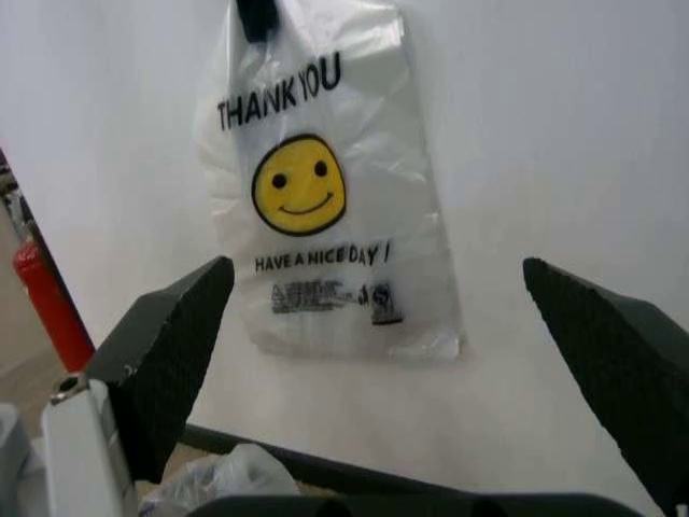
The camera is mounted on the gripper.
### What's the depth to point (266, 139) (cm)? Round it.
I'd say 41 cm.

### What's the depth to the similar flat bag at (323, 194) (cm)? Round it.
I'd say 40 cm.

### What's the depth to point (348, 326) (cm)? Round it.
I'd say 44 cm.

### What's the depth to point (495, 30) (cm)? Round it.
I'd say 29 cm.

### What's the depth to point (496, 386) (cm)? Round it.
I'd say 40 cm.

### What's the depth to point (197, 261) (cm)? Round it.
I'd say 57 cm.

